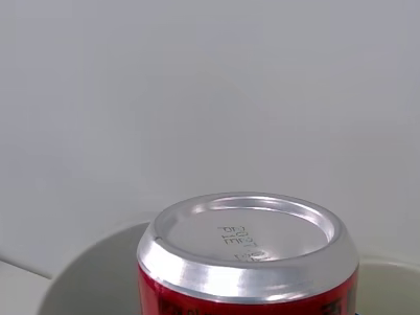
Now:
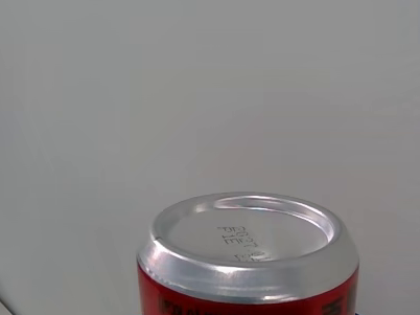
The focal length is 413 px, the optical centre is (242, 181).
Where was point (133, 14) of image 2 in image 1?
[32, 16]
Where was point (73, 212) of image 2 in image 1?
[34, 162]
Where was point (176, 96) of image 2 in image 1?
[76, 62]
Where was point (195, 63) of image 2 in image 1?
[80, 39]
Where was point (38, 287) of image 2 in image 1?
[25, 231]
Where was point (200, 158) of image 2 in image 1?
[102, 96]
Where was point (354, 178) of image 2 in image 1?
[178, 82]
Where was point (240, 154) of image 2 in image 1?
[122, 86]
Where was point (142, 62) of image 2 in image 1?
[48, 45]
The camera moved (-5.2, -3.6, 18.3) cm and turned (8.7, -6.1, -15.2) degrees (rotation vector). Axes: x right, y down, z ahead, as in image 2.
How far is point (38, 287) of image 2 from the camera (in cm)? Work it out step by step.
Same point in image 1: (25, 231)
Lens distortion: small
Without the rotation = (25, 231) rotated by (-8.7, 6.1, 15.2) degrees = (61, 239)
Shift in y = 239 − 287 = -48 px
Pixels from centre = 239 − 181 = 58 px
Depth = (focal length × move down − pixels from centre × move ahead) / shift = (413 × (-3.6) − 58 × 18.3) / (-48) = (-1486.8 − 1061.4) / (-48) = -2548.2 / (-48) = 53.1 cm
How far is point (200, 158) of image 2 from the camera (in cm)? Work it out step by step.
Same point in image 1: (102, 96)
Lens distortion: small
Without the rotation = (102, 96) rotated by (-8.7, 6.1, 15.2) degrees = (169, 134)
Shift in x = 169 − 200 = -31 px
Pixels from centre = 169 − 242 = -73 px
Depth = (focal length × move right − pixels from centre × move ahead) / shift = (413 × (-5.2) − (-73) × 18.3) / (-31) = (-2147.6 − (-1335.9)) / (-31) = -811.7 / (-31) = 26.2 cm
